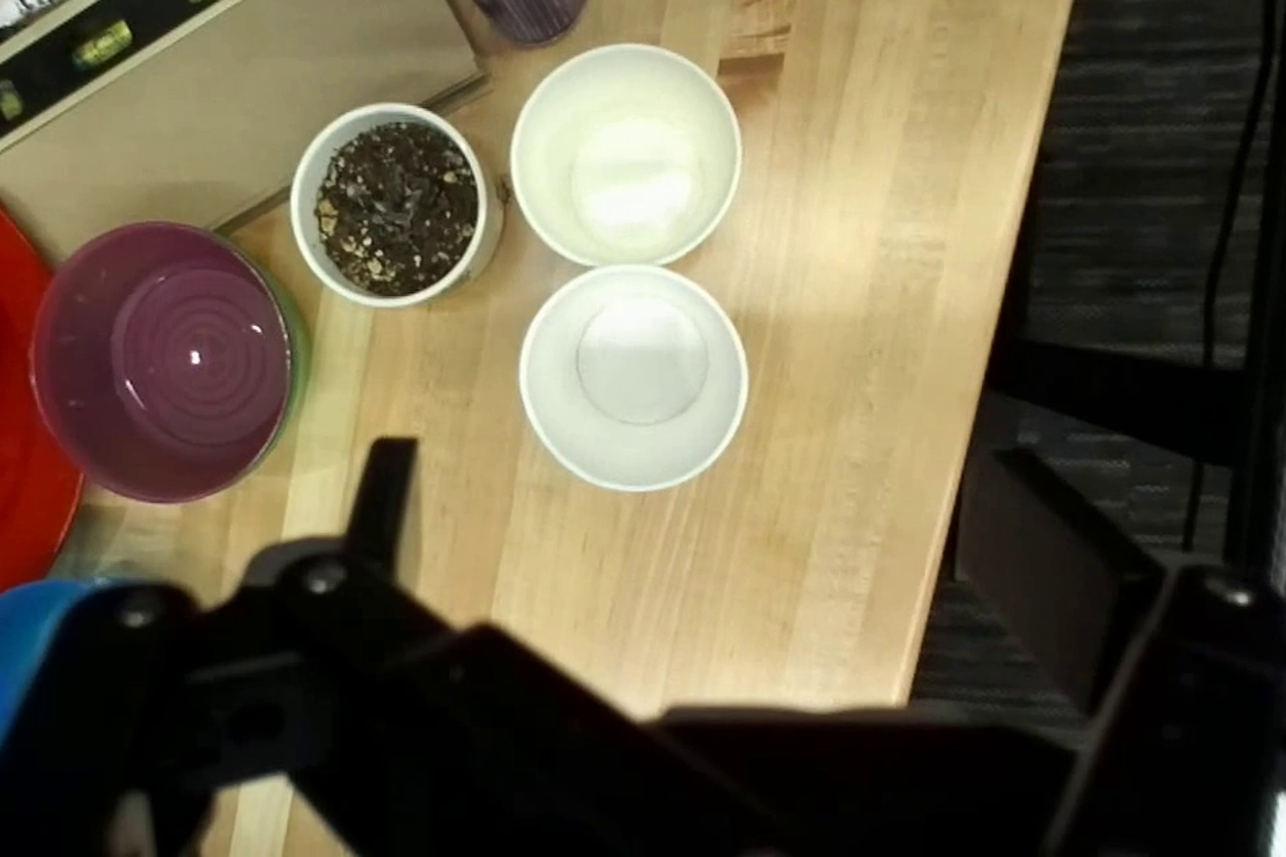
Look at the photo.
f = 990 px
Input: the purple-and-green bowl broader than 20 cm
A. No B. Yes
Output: A
